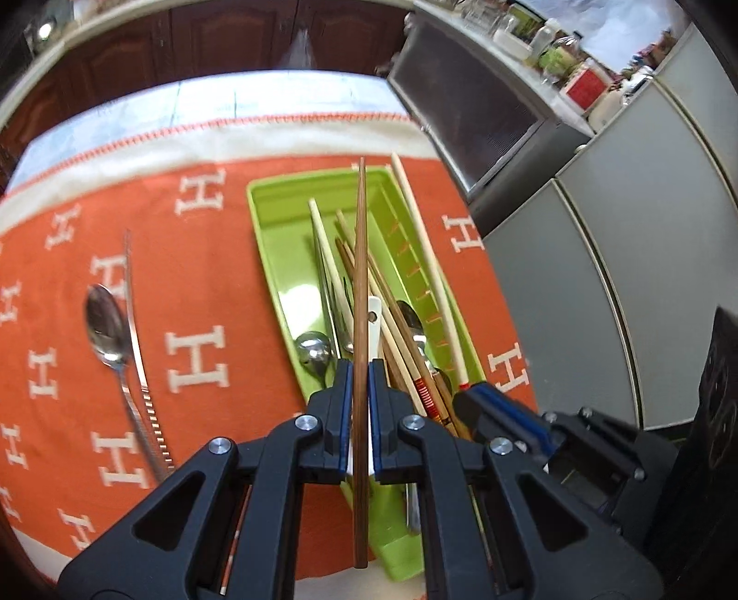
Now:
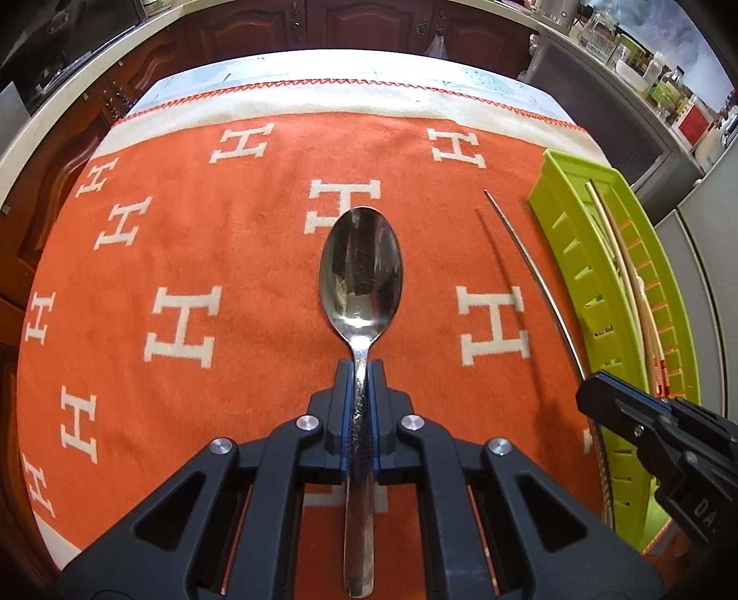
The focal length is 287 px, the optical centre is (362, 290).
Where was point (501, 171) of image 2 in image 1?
[237, 206]
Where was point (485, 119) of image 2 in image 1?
[248, 146]
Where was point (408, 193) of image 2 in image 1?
[146, 256]
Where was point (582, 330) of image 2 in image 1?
hidden
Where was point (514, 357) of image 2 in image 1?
[212, 384]
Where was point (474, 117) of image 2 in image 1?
[237, 147]
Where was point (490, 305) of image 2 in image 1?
[192, 344]
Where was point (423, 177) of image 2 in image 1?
[160, 237]
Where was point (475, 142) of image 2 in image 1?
[222, 179]
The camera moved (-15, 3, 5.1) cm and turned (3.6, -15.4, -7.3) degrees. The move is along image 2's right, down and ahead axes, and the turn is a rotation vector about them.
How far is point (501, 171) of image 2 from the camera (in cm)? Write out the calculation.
Match in image 1: (237, 206)
Lens distortion: too large to triangulate
Depth ~ 20.1 cm
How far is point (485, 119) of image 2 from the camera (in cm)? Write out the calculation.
Match in image 1: (248, 146)
Lens distortion: too large to triangulate
Depth ~ 23.3 cm
